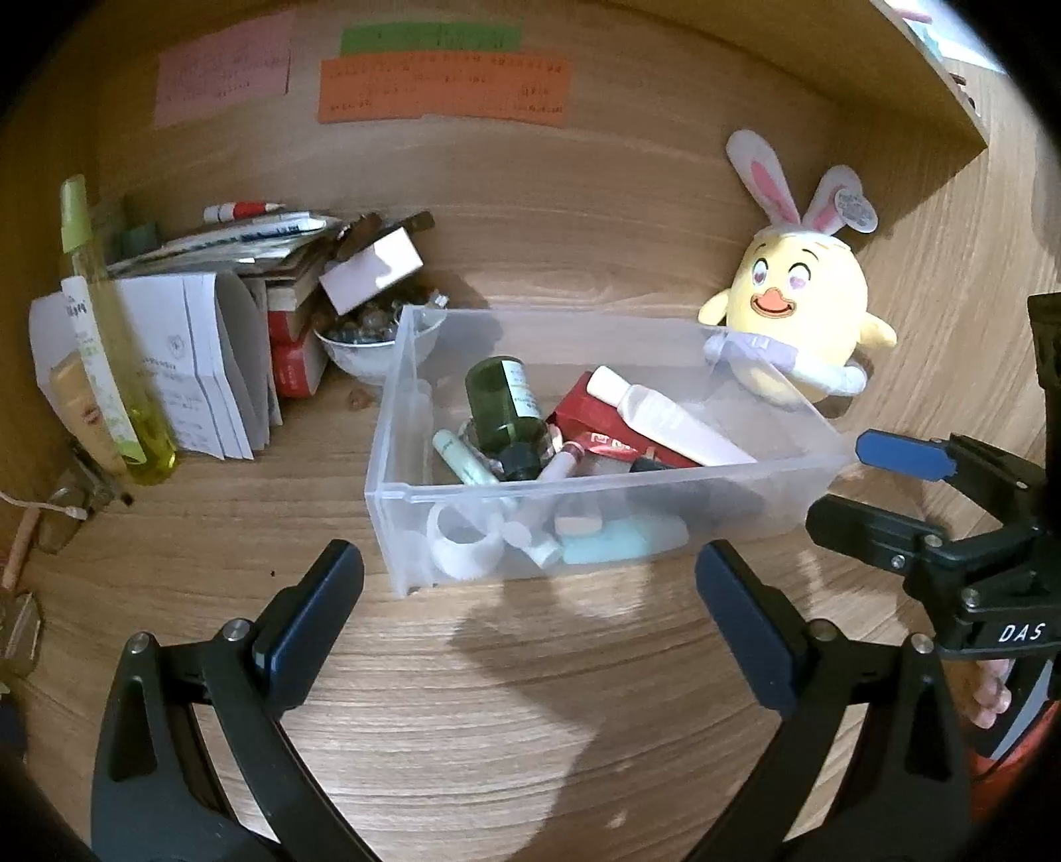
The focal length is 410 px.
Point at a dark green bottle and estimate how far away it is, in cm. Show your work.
Pixel: (510, 429)
Endpoints: (475, 426), (539, 412)
Size in pixels = √((539 − 475)² + (426 − 412)²) = 66 px
Actual size ≈ 3.7 cm
Depth = focal length × actual size / size in pixels = 410 × 3.7 / 66 = 23.0 cm
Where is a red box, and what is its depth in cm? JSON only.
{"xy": [580, 411], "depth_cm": 26.0}
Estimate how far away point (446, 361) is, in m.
0.277
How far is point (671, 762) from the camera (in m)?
0.122
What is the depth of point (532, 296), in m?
0.374
